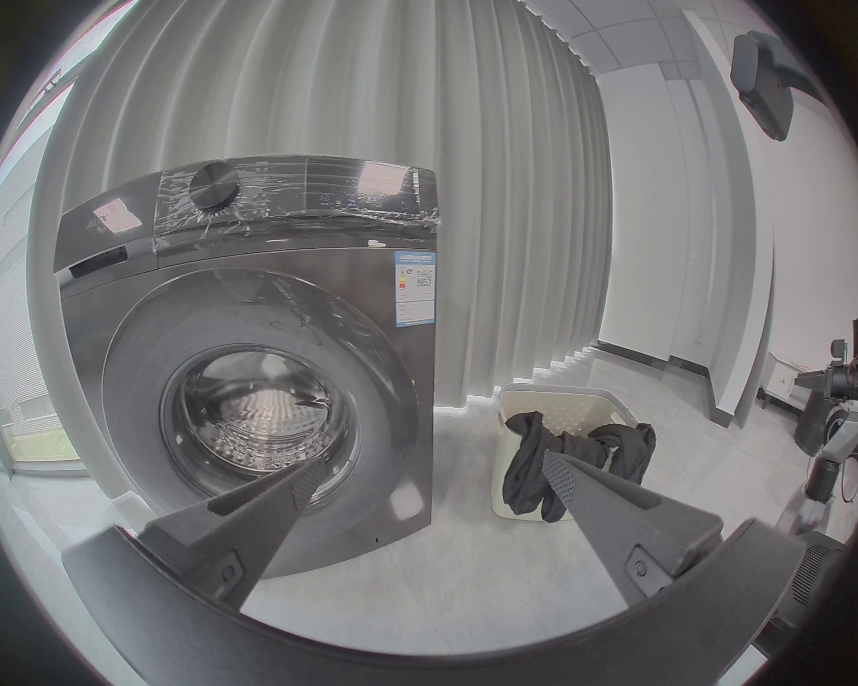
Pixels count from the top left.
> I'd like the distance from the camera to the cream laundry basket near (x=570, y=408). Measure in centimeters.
67.1 cm
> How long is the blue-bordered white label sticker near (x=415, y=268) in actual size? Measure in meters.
0.108 m
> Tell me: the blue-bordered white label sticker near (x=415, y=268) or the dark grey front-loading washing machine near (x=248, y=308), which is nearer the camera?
The dark grey front-loading washing machine
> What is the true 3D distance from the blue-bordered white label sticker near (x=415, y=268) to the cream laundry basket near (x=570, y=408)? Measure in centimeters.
67.3 cm
